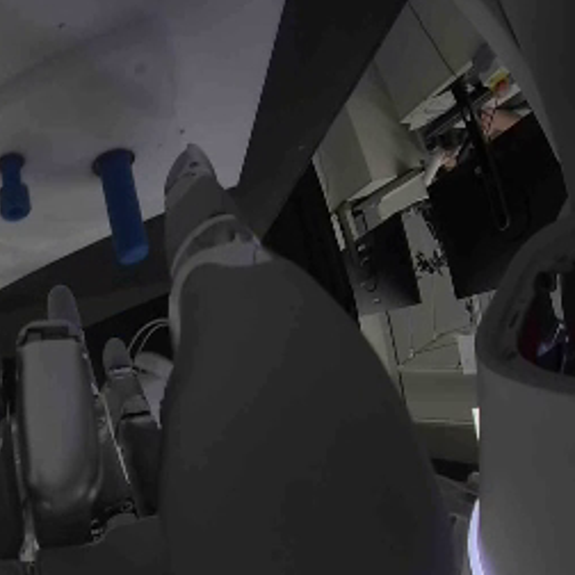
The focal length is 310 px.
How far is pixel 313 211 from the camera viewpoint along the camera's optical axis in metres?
1.526

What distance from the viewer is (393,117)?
1.532 metres

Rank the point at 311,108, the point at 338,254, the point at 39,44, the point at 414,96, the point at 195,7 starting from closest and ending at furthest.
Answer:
the point at 39,44 → the point at 195,7 → the point at 311,108 → the point at 414,96 → the point at 338,254

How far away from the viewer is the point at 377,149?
4.776ft

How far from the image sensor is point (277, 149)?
23.2 cm

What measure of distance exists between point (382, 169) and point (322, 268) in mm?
477

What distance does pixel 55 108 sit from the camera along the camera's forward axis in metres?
0.082

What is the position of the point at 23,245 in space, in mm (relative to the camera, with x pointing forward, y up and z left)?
(146, 27, 164)

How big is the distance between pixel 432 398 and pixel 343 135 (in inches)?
124.41

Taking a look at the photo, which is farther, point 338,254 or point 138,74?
point 338,254

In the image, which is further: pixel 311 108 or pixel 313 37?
pixel 311 108

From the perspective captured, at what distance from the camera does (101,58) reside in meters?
0.079

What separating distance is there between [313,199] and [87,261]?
4.484 ft

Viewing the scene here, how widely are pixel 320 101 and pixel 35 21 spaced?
0.552ft

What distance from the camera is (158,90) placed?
109 mm

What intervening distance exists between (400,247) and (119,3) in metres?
1.568

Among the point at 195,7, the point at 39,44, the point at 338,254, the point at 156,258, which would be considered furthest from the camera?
the point at 338,254

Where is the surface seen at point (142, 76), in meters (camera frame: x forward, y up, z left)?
(0.098, 0.066, 0.049)

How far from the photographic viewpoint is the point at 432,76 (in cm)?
84.6

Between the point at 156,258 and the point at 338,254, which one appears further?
the point at 338,254

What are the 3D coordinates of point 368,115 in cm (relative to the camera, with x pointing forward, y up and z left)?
(145.3, 66.4, -42.3)

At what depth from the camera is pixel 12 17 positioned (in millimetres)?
48

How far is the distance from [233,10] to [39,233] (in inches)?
6.02
